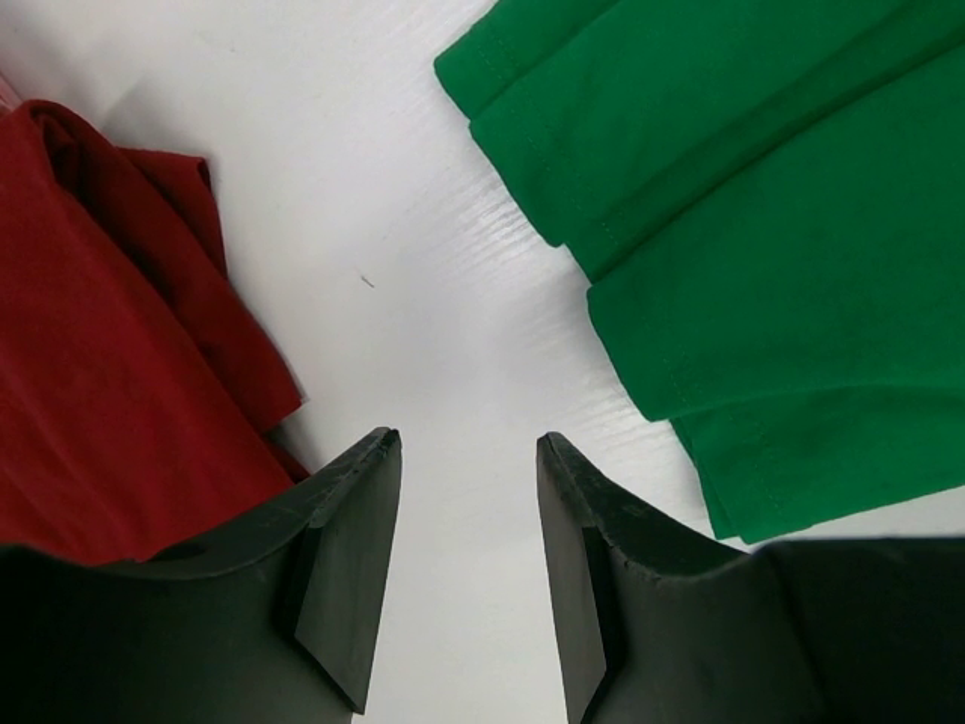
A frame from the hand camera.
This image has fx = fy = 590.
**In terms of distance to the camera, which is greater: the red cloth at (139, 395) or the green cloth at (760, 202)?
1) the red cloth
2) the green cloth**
1)

